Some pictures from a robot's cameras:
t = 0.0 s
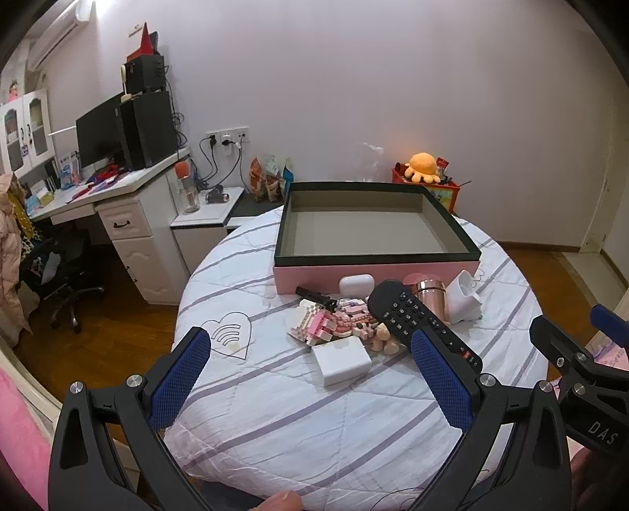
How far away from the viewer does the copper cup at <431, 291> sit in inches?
9.9 inches

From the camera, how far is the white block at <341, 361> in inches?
8.4 inches

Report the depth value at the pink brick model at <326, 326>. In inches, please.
9.2 inches

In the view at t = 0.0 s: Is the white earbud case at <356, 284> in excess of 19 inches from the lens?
no

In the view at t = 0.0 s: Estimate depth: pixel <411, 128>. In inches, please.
42.1 inches

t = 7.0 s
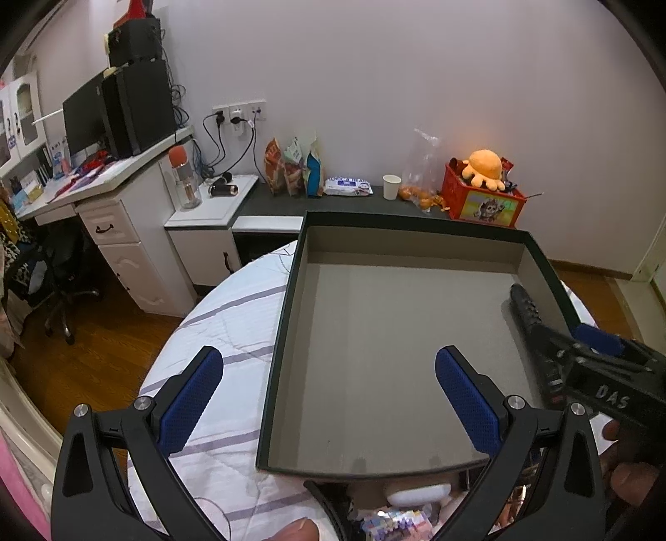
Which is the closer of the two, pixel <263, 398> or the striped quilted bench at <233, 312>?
pixel <263, 398>

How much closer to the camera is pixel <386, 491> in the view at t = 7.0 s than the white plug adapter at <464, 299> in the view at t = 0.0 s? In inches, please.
4.6 inches

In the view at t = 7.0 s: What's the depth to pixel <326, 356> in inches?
8.2 inches

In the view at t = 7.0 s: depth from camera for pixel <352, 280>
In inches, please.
10.5 inches

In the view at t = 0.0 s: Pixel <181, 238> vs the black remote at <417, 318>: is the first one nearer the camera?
no

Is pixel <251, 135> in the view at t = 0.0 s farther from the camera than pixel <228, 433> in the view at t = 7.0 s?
yes

